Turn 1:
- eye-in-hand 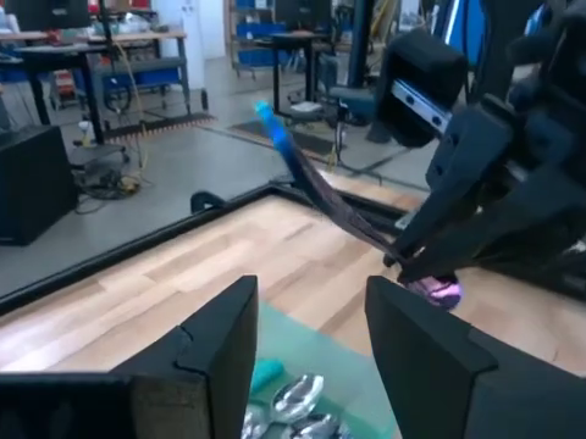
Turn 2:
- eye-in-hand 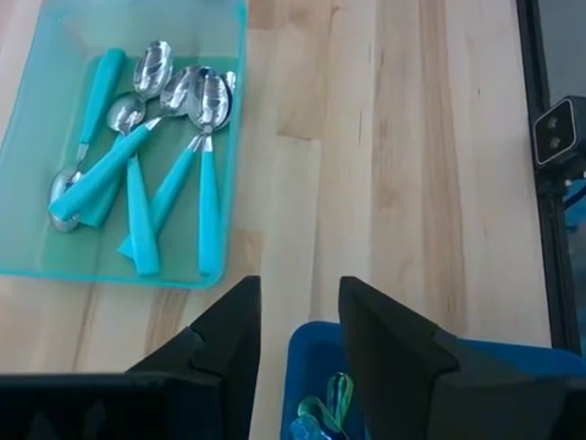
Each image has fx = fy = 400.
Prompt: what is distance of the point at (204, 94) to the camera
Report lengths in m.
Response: 0.358 meters.

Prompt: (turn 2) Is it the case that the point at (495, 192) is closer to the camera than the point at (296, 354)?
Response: No.

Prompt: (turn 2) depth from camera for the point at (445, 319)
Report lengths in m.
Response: 0.319 meters.

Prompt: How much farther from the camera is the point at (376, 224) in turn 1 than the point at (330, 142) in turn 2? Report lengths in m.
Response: 0.323 meters.

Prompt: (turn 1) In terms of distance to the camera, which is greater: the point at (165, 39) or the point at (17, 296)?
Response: The point at (165, 39).

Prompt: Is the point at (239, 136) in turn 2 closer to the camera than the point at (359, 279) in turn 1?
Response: Yes.

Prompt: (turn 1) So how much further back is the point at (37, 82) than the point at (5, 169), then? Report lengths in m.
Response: 0.838 meters.

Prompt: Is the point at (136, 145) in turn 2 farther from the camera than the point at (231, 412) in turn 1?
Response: Yes.

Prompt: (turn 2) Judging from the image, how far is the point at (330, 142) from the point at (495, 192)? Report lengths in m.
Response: 0.148 meters.

